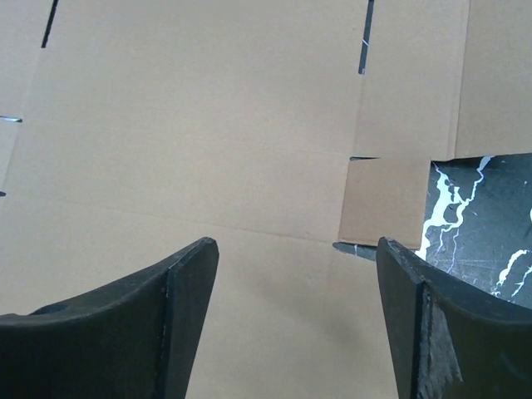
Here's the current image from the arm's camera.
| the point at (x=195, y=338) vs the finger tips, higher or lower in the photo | lower |
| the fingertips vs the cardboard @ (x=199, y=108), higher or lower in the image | lower |
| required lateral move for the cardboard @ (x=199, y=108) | left |
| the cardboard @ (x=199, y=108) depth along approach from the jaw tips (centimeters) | 13.9 |
